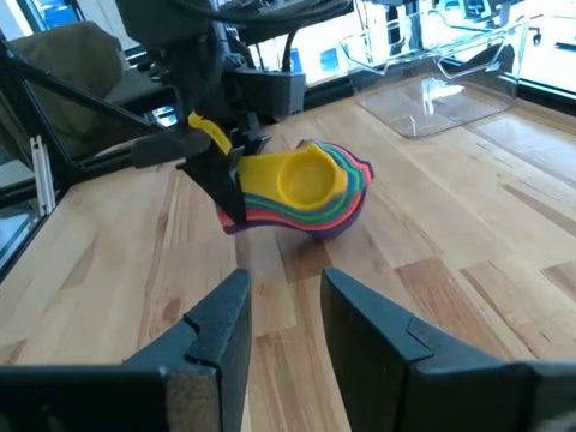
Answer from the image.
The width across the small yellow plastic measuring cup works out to 4.9 centimeters.
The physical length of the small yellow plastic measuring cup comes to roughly 8.7 centimeters.
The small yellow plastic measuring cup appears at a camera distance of 33.5 centimeters.
